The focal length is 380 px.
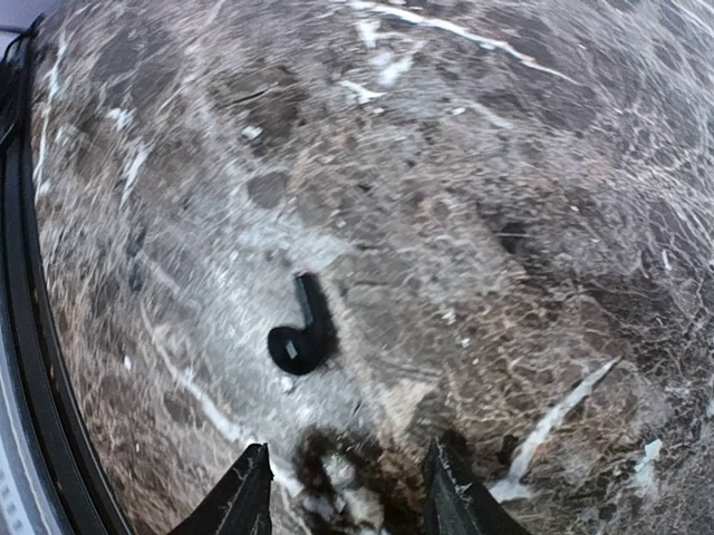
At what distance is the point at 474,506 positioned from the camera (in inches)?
2.43

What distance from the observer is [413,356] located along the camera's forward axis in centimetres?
10.6

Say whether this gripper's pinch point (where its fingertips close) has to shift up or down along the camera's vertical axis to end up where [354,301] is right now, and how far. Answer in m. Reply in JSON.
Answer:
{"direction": "up", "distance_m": 0.042}

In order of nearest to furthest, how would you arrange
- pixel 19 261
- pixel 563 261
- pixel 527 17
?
pixel 563 261 < pixel 527 17 < pixel 19 261

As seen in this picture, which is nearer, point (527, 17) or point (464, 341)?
point (464, 341)

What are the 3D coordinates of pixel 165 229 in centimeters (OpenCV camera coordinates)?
(-7.3, -1.6, 14.3)

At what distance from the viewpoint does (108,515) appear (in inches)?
4.69

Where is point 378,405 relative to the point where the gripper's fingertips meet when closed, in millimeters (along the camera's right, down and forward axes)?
(9, -13, 11)

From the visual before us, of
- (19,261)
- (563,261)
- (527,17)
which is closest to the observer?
(563,261)

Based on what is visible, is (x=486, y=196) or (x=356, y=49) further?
(x=356, y=49)

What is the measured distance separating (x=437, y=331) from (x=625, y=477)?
0.244 feet

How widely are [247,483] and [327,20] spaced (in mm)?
178

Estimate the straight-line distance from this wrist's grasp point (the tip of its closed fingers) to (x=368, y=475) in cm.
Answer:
1.2

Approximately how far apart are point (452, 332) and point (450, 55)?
103mm

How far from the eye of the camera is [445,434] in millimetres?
97

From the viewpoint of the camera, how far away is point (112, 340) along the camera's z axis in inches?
5.43

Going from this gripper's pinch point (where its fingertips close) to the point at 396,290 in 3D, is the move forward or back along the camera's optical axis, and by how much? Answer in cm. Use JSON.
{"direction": "forward", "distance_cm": 1.8}

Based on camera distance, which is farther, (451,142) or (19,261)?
(19,261)

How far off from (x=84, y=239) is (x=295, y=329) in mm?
127

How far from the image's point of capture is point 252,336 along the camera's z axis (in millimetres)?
121

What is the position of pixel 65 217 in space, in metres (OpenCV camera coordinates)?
(-0.153, -0.028, 0.169)

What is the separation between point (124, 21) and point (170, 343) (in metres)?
0.255

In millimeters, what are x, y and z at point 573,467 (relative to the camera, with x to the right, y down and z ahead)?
(64, 56, 84)

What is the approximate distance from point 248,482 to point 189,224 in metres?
0.100

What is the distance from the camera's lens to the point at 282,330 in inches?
4.49

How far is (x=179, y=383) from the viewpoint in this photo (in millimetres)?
124

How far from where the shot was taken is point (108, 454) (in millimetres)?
126
